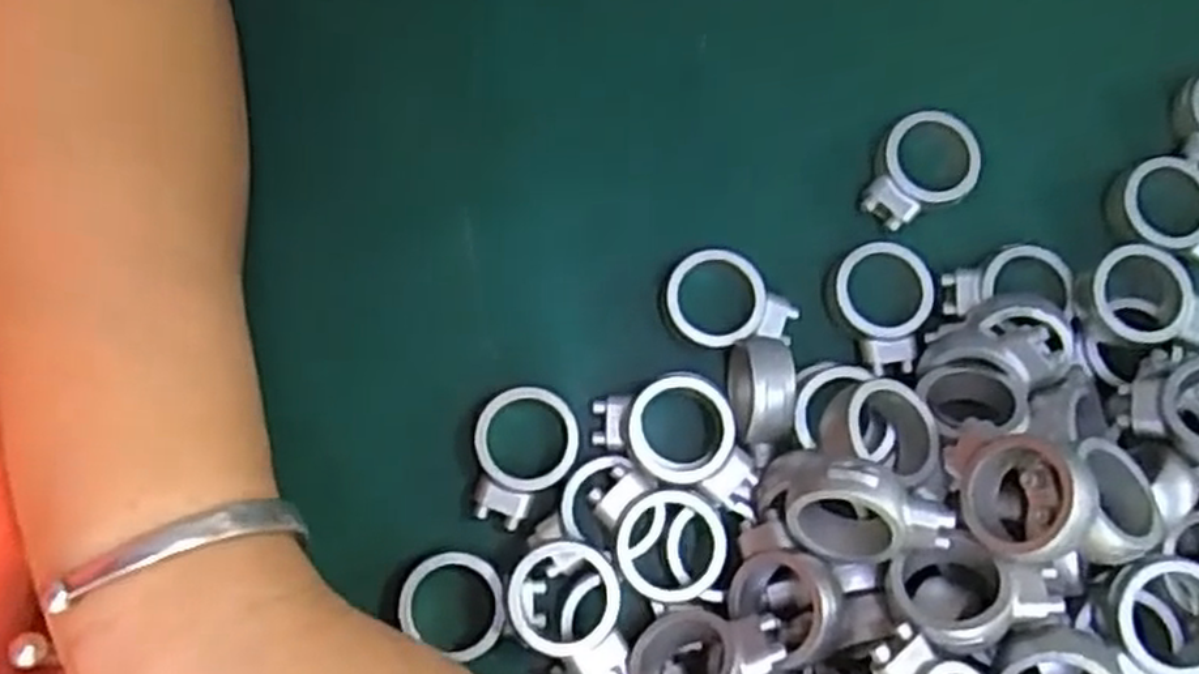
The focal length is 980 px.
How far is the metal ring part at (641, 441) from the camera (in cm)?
23.5
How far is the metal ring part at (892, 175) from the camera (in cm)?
26.1
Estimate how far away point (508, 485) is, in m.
0.236
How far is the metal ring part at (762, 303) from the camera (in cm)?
24.9
